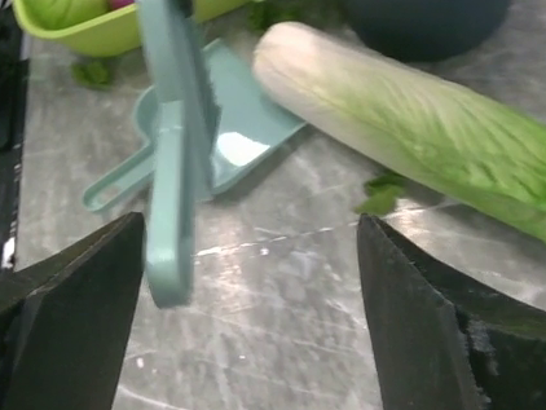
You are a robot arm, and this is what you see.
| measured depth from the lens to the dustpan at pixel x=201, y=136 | 8 in |
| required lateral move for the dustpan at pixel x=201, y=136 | left |
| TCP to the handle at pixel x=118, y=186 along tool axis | 9 in |
